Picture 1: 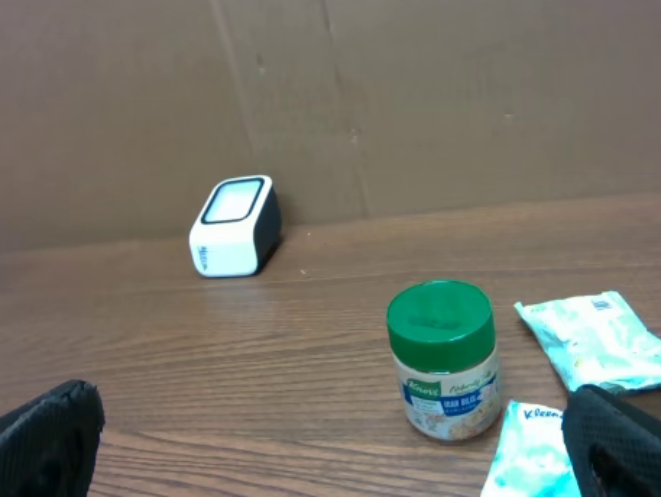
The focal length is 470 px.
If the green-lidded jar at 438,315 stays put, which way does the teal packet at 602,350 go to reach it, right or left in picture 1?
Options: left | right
left
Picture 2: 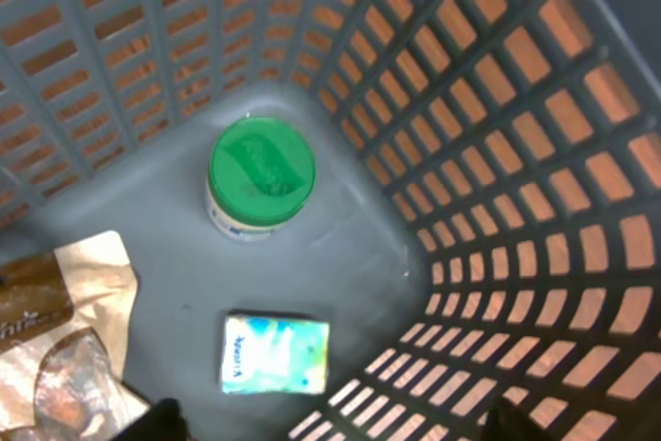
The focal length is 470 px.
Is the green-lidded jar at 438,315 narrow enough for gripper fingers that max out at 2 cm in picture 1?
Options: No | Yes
No
